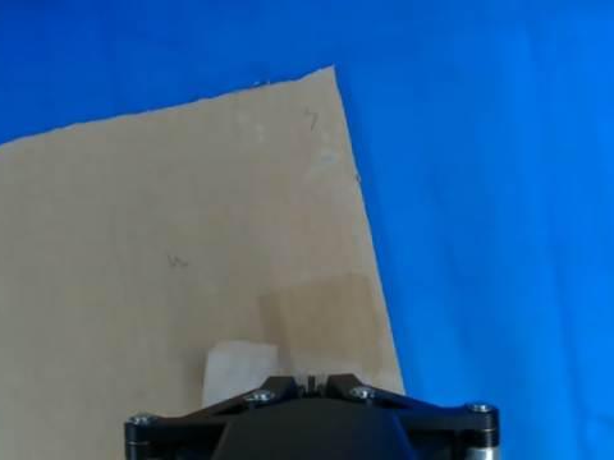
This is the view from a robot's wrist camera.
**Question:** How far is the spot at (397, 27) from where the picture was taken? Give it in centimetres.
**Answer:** Relative to the camera, the spot at (397, 27) sits at a depth of 31.1 cm.

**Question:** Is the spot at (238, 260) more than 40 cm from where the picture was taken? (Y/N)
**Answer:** N

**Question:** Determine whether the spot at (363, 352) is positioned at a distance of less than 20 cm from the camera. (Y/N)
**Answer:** N

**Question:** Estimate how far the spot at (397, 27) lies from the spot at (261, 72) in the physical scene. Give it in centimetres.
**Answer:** Between the spot at (261, 72) and the spot at (397, 27), the distance is 7.6 cm.

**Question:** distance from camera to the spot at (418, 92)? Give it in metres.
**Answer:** The camera is separated from the spot at (418, 92) by 0.309 m.

